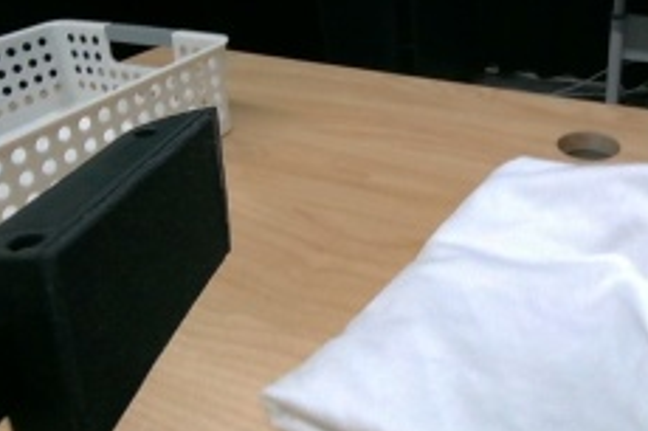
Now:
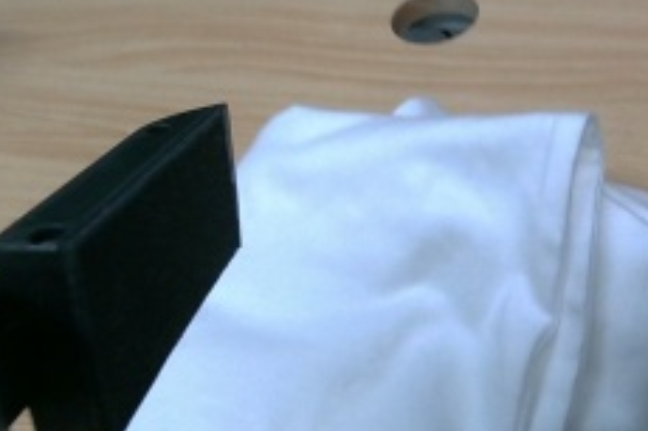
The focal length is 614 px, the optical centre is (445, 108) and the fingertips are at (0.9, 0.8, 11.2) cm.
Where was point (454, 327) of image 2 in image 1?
[634, 276]
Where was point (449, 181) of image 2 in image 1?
[637, 195]
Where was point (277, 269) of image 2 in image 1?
[518, 235]
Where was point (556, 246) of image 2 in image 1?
out of view
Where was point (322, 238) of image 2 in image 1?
[549, 221]
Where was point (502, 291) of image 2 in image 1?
out of view
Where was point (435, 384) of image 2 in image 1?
[626, 299]
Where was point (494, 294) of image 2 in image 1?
out of view
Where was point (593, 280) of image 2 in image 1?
out of view
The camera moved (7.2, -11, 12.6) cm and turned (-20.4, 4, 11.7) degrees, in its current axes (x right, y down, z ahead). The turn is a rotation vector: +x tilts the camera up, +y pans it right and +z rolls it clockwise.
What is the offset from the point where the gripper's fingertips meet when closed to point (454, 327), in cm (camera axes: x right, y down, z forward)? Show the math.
Match in image 1: (634, 276)
Lens distortion: small
With the camera's turn undone = (634, 276) rotated by (20.4, -4, -11.7) degrees = (591, 18)
Parallax in y = 18 − 327 = -309 px
Pixels from centre = 18 − 108 = -90 px
Depth = (focal length × move down − pixels from centre × move ahead) ÷ parallax = (614 × (-11) − (-90) × 12.6) ÷ (-309) = (-6754 − (-1134)) ÷ (-309) = -5620 ÷ (-309) = 18.2 cm
Right of the camera = (x − centre x) × depth ÷ focal length = (454 − 445) × 18.2 ÷ 614 = 0.3 cm
Down from the camera = (y − centre y) × depth ÷ focal length = (327 − 108) × 18.2 ÷ 614 = 6.5 cm
Offset = (right, down, depth) − fingertips = (0.3, 6.5, 18.2) − (0.9, 0.8, 11.2) = (-0.6, 5.7, 7.0) cm
Between the fingers? no
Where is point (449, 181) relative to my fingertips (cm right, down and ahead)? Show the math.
Match in image 1: (637, 195)
Lens distortion: small
With the camera's turn undone = (637, 195) rotated by (20.4, -4, -11.7) degrees = (586, -62)
Parallax in y = -62 − 181 = -243 px
Pixels from centre = -62 − 108 = -170 px
Depth = (focal length × move down − pixels from centre × move ahead) ÷ parallax = (614 × (-11) − (-170) × 12.6) ÷ (-243) = (-6754 − (-2142)) ÷ (-243) = -4612 ÷ (-243) = 19.0 cm
Right of the camera = (x − centre x) × depth ÷ focal length = (449 − 445) × 19.0 ÷ 614 = 0.1 cm
Down from the camera = (y − centre y) × depth ÷ focal length = (181 − 108) × 19.0 ÷ 614 = 2.3 cm
Offset = (right, down, depth) − fingertips = (0.1, 2.3, 19.0) − (0.9, 0.8, 11.2) = (-0.8, 1.5, 7.8) cm
Between the fingers? no
